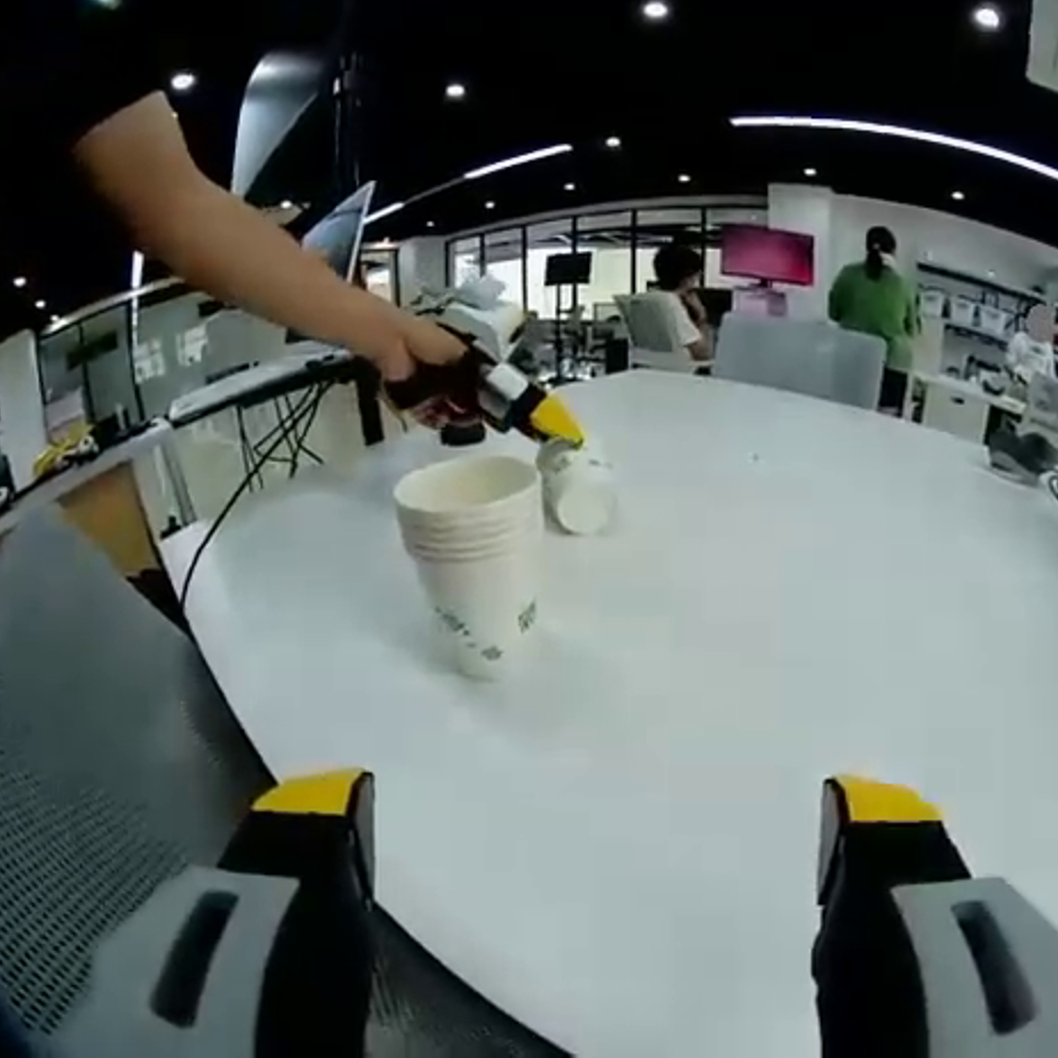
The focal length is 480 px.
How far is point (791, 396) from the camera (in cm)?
103.0
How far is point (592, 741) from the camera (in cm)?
22.7
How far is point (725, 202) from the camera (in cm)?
431.3
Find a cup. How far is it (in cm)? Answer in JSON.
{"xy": [467, 510], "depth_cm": 19.9}
